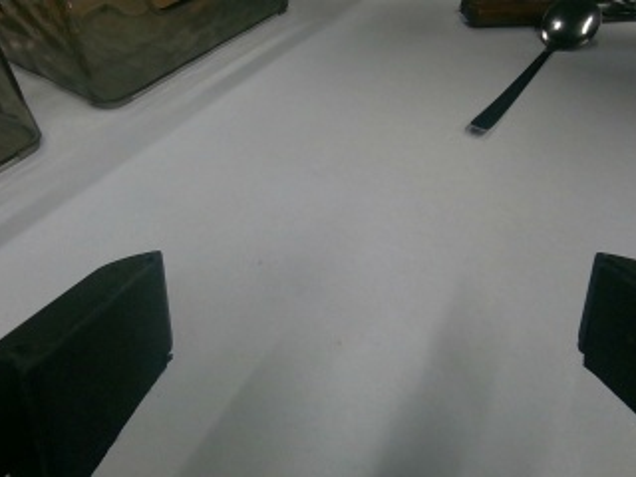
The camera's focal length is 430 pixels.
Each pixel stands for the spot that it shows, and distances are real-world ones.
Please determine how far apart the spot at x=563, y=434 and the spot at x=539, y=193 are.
10.4 cm
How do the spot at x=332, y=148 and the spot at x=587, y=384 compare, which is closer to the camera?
the spot at x=587, y=384
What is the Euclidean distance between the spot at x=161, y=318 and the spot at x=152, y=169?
10.4 cm
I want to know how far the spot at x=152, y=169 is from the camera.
17.4 cm
